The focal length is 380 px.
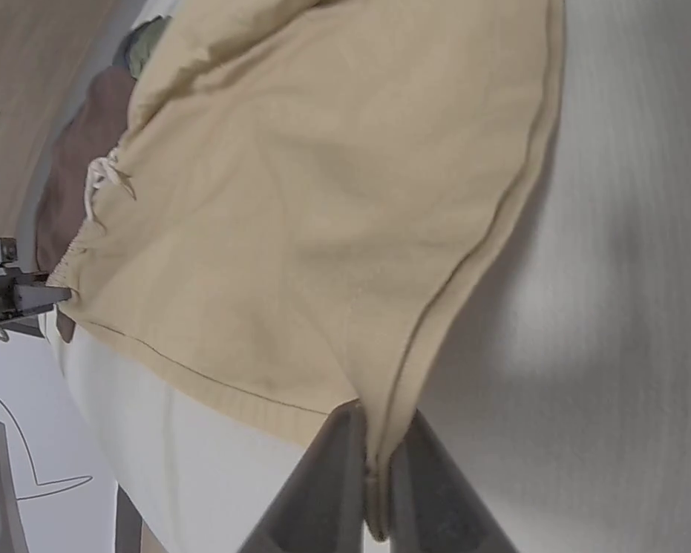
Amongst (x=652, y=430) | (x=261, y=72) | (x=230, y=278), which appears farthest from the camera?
(x=261, y=72)

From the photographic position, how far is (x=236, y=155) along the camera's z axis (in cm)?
21.6

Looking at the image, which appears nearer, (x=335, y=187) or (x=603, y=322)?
(x=603, y=322)

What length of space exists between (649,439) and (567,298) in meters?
0.044

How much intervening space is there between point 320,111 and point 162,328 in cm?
16.9

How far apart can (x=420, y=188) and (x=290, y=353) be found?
0.274 ft

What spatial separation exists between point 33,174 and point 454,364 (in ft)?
3.542

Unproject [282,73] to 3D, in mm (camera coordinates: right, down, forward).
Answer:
(-39, -116, 203)

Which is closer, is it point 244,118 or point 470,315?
point 470,315

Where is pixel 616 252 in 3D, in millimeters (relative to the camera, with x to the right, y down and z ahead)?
(74, -4, 91)

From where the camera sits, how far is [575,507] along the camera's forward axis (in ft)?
0.292

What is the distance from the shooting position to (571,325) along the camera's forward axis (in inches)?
3.87

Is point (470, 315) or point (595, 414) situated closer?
point (595, 414)

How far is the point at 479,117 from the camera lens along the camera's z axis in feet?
0.383

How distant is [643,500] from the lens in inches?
3.04

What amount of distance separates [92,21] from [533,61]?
1.213m

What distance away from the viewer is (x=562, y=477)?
9.3 centimetres

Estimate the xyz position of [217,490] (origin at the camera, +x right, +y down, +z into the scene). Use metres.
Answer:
(-0.069, 0.117, 0.197)

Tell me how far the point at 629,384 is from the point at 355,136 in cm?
13.1

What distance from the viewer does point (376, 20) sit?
15.9 centimetres

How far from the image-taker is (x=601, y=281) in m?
0.094

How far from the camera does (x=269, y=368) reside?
166mm

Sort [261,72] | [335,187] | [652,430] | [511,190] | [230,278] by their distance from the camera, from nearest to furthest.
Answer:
[652,430], [511,190], [335,187], [230,278], [261,72]
